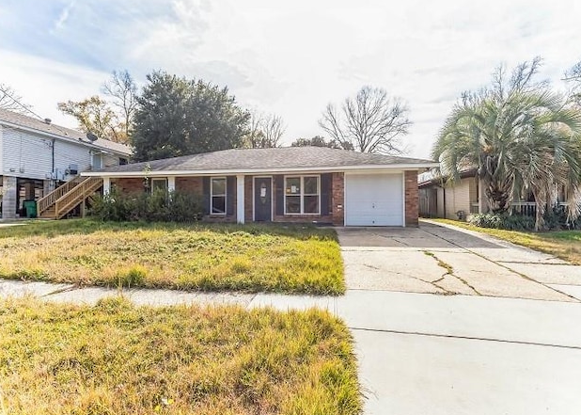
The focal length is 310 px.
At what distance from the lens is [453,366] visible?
2468mm

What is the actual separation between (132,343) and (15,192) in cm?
1974

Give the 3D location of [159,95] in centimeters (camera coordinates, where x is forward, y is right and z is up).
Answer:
(2288, -973, 830)

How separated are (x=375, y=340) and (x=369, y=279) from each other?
2140 mm

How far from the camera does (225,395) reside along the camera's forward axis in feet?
6.80

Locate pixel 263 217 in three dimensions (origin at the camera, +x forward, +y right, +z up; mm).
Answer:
(13416, -1167, -444)

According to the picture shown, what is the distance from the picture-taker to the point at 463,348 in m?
2.76

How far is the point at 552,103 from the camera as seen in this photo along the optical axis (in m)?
10.9

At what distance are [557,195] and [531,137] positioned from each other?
233cm

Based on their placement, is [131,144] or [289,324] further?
[131,144]

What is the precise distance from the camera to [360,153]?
44.8 ft

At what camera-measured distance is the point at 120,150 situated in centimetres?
2482

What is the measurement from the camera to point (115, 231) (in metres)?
9.01

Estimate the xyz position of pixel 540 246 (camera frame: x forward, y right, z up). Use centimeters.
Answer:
(784, 628, -97)

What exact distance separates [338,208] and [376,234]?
2742mm

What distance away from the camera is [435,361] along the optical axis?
8.32ft

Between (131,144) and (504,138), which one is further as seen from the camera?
(131,144)

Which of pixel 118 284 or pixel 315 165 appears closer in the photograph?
pixel 118 284

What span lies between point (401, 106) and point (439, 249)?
25.6 metres

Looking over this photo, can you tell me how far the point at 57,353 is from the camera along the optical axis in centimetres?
263

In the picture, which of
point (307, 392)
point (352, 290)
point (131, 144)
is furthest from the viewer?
point (131, 144)

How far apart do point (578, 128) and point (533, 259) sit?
23.2 ft

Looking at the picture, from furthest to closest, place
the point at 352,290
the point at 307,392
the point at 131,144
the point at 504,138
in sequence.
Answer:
the point at 131,144, the point at 504,138, the point at 352,290, the point at 307,392
